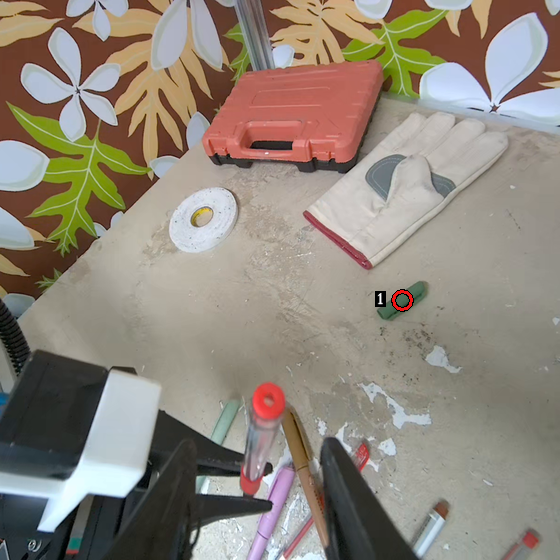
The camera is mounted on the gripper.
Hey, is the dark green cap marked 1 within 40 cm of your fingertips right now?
yes
